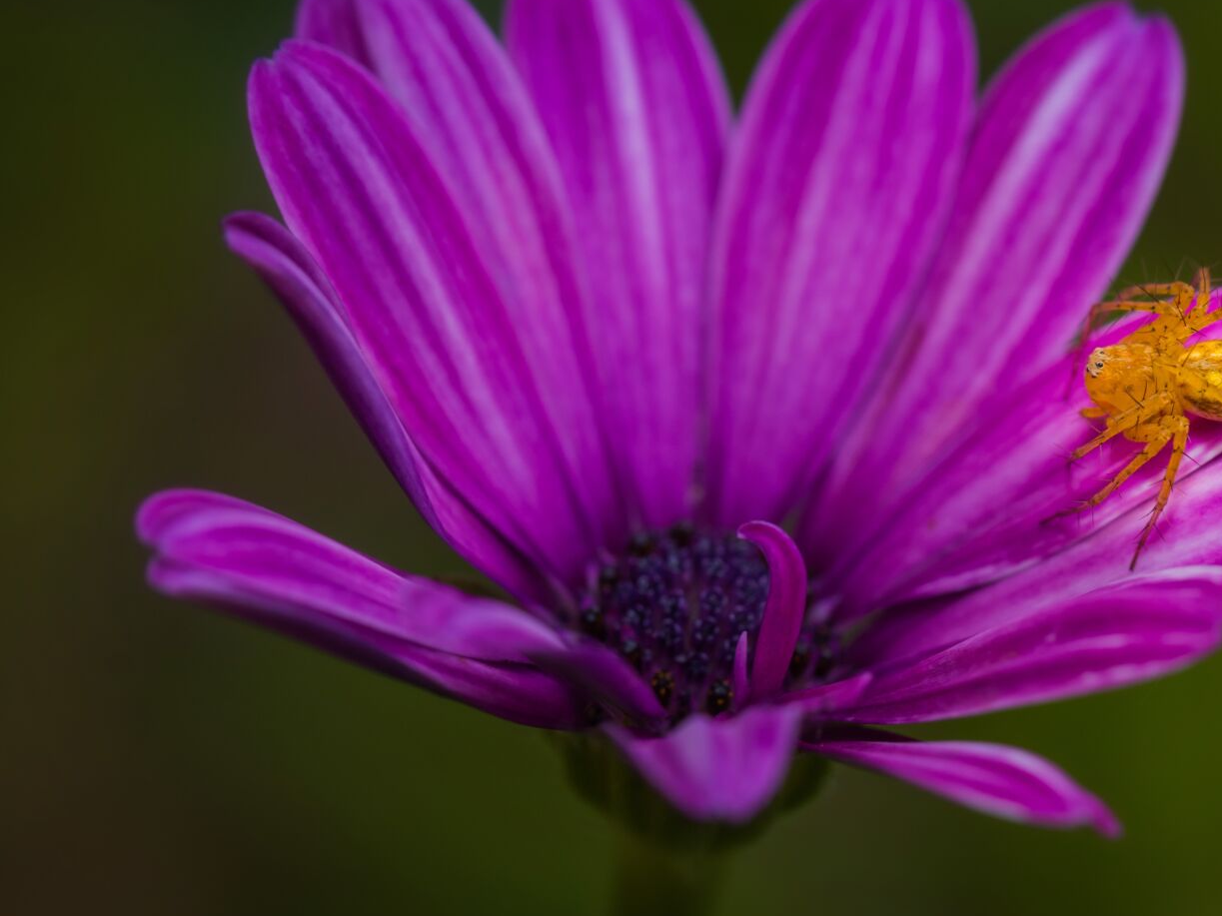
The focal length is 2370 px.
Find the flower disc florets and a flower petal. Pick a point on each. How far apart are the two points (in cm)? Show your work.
Flower disc florets: at (687, 614), depth ≈ 10.3 cm
Flower petal: at (492, 188), depth ≈ 10.1 cm
Offset across the image ≈ 2.0 cm
Depth offset = 10.3 - 10.1 = 0.2 cm
Straight-line distance = sqrt(offset across the image^2 + depth offset^2) = sqrt(2.0^2 + 0.2^2) = 2.0 cm
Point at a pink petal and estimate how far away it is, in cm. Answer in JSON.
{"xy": [630, 181], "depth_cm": 10.6}
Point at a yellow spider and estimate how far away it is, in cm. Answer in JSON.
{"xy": [1180, 381], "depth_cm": 9.5}
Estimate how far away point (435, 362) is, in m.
0.098
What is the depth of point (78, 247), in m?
0.125
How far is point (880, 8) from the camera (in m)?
0.106
